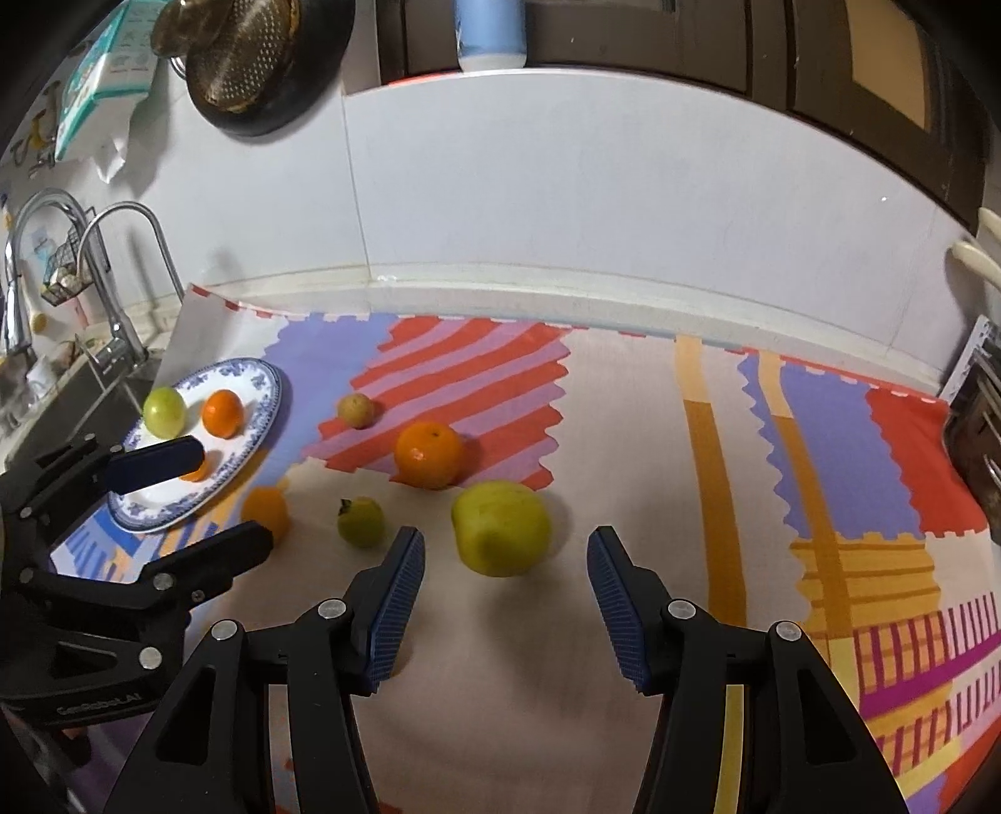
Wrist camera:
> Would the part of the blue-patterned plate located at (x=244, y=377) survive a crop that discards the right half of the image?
yes
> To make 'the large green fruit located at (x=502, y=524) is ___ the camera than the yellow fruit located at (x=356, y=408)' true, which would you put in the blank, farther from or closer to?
closer to
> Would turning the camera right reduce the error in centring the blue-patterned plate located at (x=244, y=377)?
no
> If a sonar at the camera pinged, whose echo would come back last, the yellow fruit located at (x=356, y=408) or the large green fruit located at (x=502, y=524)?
the yellow fruit
